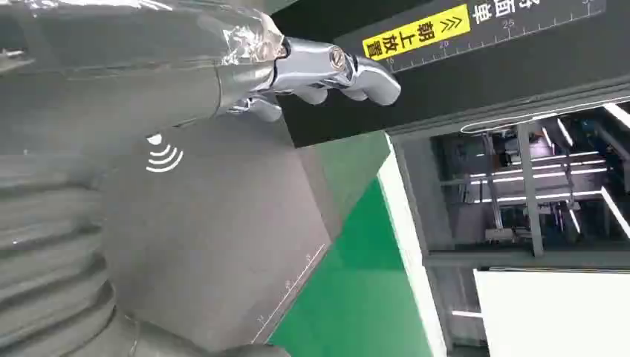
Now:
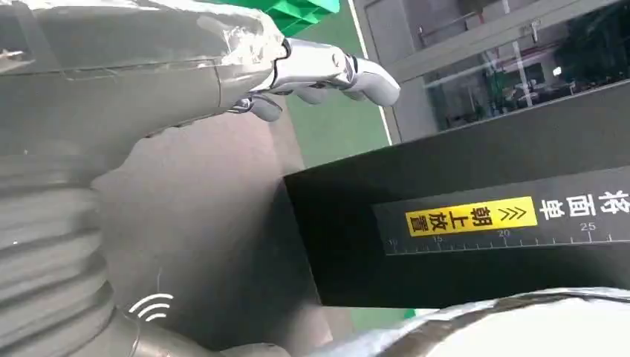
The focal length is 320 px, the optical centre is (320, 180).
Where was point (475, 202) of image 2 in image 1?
[421, 18]
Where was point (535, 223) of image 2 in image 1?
[468, 29]
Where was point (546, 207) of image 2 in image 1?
[477, 12]
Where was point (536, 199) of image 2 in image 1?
[470, 6]
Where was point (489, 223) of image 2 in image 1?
[432, 37]
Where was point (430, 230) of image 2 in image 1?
[384, 54]
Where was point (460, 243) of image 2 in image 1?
[409, 61]
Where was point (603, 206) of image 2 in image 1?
[521, 2]
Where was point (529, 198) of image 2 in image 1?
[464, 5]
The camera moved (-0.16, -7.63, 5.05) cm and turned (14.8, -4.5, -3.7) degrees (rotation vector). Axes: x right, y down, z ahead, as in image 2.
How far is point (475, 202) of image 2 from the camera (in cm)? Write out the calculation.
In image 1: (421, 18)
Lens distortion: small
Corrected for the turn = (421, 18) rotated by (-14.8, 4.5, 3.7) degrees = (446, 116)
Shift in y = 116 - 202 = -86 px
Pixels from centre = 116 - 180 = -64 px
Depth = (focal length · move down - pixels from centre · move ahead) / shift = (320 · (-7.63) - (-64) · 5.05) / (-86) = (-2441.6 - (-323.2)) / (-86) = -2118.4 / (-86) = 24.6 cm
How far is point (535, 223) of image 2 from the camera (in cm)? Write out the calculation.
In image 1: (468, 29)
Lens distortion: small
Corrected for the turn = (468, 29) rotated by (-14.8, 4.5, 3.7) degrees = (493, 127)
Shift in y = 127 - 223 = -96 px
Pixels from centre = 127 - 180 = -53 px
Depth = (focal length · move down - pixels from centre · move ahead) / shift = (320 · (-7.63) - (-53) · 5.05) / (-96) = (-2441.6 - (-267.65)) / (-96) = -2173.95 / (-96) = 22.6 cm
